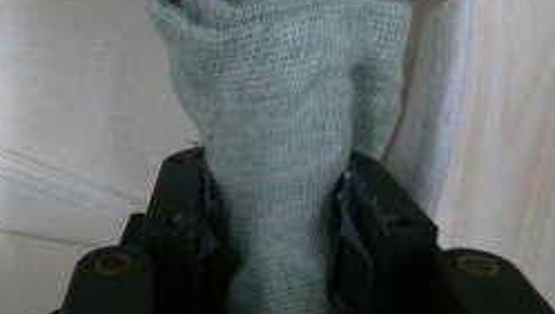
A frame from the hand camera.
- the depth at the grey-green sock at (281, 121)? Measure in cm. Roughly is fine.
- The grey-green sock at (281, 121) sits about 9 cm away.
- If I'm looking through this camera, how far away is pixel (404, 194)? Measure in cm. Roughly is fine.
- It's about 9 cm away.
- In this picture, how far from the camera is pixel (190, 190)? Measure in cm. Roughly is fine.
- It's about 9 cm away.
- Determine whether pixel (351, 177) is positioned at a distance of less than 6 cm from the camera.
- No
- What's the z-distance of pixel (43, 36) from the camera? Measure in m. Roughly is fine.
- Maybe 0.19 m.
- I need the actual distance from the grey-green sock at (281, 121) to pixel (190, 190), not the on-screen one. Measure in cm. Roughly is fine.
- About 2 cm.
